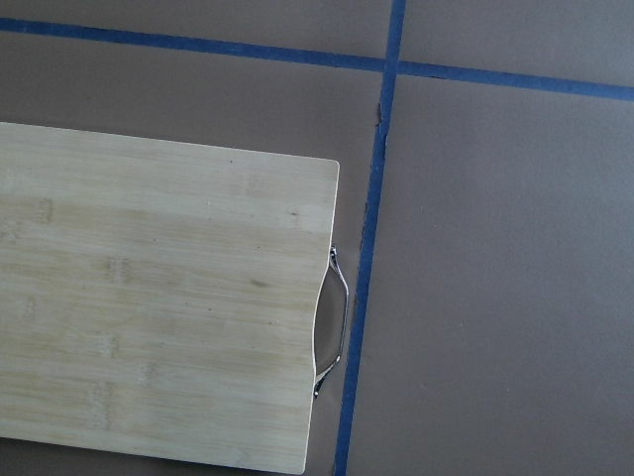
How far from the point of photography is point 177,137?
14.18 inches

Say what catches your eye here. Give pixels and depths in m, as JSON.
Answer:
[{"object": "wooden cutting board", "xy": [158, 316], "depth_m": 0.352}]

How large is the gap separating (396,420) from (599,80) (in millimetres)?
310

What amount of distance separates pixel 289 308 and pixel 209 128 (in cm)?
15.4

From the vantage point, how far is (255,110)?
0.36 m

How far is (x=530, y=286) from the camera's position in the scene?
359 mm

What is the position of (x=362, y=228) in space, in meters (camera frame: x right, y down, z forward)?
(0.034, -0.006, 0.360)

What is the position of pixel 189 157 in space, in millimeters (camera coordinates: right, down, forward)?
(-98, -61, 351)

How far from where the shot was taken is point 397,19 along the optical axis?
1.169ft

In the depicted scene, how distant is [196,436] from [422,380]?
0.597ft

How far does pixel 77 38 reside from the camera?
36.0 cm

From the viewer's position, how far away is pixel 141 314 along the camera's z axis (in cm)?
35.2

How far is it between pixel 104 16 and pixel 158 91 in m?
0.07

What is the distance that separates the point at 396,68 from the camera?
35.7 centimetres

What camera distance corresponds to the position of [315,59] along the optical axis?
358 mm
